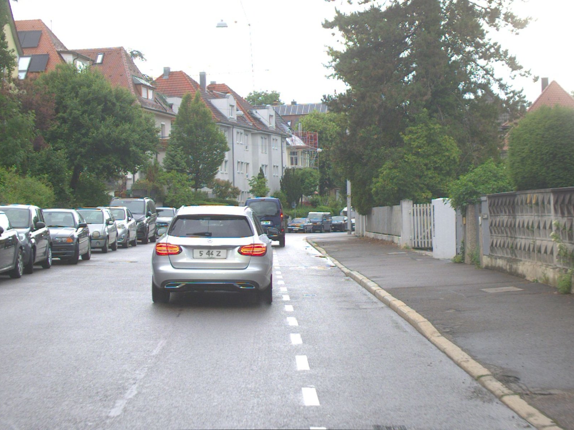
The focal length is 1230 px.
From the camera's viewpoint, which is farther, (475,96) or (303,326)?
(475,96)

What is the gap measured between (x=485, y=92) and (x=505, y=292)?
2783 cm

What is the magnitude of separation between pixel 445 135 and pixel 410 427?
3449 cm

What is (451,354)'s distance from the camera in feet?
40.7

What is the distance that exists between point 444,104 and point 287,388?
36598mm

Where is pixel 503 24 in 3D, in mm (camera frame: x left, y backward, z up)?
(-7923, -45032, 6934)

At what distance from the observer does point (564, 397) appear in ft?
30.5

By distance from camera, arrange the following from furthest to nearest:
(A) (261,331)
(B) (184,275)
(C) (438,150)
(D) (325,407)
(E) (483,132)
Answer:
(E) (483,132), (C) (438,150), (B) (184,275), (A) (261,331), (D) (325,407)

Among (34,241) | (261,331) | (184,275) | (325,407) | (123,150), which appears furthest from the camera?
(123,150)

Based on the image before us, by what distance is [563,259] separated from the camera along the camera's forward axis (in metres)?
18.6

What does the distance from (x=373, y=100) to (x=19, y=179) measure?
13.6 meters

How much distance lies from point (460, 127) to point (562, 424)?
3616 cm

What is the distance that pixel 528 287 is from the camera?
61.6ft

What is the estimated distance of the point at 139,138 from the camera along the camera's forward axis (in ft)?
209

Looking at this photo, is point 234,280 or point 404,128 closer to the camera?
point 234,280

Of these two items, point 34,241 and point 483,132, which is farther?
point 483,132

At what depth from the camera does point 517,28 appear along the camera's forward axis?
1836 inches

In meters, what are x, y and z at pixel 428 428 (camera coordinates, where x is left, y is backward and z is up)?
(-0.96, -8.39, -1.44)

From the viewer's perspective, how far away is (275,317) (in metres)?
16.5

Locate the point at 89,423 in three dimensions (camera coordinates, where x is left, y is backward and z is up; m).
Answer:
(1.37, -8.52, -1.44)

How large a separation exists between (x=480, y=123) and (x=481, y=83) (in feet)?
12.0

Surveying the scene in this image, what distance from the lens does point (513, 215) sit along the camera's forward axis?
879 inches

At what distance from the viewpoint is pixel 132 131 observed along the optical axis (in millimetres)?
63336
